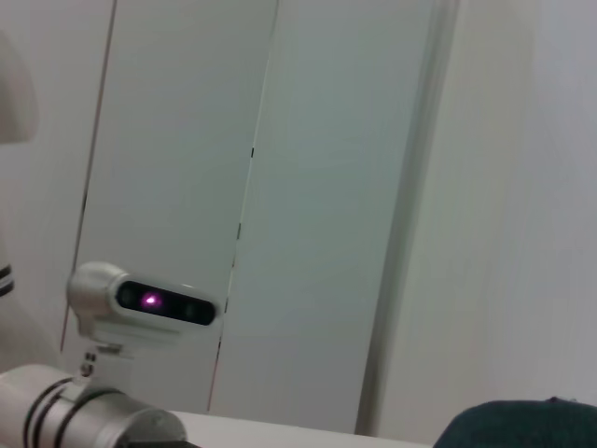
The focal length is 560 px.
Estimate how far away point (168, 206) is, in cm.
123.9
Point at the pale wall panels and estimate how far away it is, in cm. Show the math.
Position in the image: (317, 188)
Edges: (247, 193), (391, 218)
Size in pixels = sqrt((391 - 247)^2 + (218 - 193)^2) = 146 px
Actual size: about 32.4 cm
Distance = focal length * actual size / size in pixels = 560 * 32.4 / 146 = 124.3 cm
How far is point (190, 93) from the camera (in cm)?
121.5
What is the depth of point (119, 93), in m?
1.21
